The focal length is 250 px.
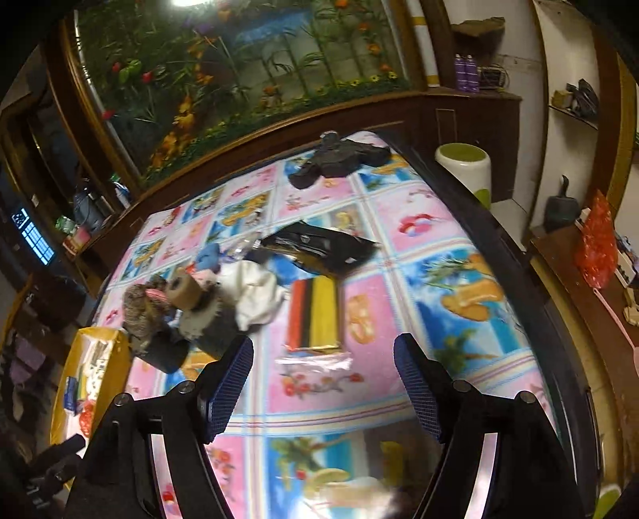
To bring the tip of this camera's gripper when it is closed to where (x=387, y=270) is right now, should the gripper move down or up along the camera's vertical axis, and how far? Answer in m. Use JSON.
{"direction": "up", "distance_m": 0.041}

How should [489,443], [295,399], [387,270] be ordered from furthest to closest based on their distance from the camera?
[387,270] → [295,399] → [489,443]

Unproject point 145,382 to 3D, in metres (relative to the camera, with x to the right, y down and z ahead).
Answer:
(-0.244, 0.148, 0.249)

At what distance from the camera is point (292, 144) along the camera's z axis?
115.5 centimetres

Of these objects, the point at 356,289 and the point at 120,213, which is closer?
the point at 356,289

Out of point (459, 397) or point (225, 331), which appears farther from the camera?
point (225, 331)

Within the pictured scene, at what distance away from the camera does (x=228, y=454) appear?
0.17m

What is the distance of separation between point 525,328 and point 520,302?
1.14 inches

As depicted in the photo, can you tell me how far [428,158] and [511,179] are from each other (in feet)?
4.36

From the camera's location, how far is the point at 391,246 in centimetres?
28.1

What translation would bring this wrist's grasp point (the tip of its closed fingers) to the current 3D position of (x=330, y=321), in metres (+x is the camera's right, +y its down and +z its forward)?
(0.005, 0.006, 0.094)

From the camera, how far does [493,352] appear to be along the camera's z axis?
16.2 cm

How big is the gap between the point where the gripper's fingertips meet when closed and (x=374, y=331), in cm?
10.2

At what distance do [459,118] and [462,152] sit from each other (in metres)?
0.23

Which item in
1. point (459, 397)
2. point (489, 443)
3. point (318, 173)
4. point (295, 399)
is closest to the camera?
point (459, 397)

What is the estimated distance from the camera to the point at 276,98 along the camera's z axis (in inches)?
40.58

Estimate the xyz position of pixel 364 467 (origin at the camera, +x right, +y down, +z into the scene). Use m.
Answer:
(0.031, 0.145, 0.142)

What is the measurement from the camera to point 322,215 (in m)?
0.37

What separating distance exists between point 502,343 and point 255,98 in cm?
140.3

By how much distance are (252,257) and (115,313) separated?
0.39 meters

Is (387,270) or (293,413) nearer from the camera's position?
(293,413)

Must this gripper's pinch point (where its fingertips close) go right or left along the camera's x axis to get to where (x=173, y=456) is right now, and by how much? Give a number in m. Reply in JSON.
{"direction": "left", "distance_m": 0.043}

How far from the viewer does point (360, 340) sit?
21.8cm

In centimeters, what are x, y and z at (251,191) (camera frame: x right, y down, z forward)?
(-16.5, -18.8, 52.0)

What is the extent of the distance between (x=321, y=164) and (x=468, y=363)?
0.40 m

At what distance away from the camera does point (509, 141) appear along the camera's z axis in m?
0.97

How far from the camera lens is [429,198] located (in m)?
0.32
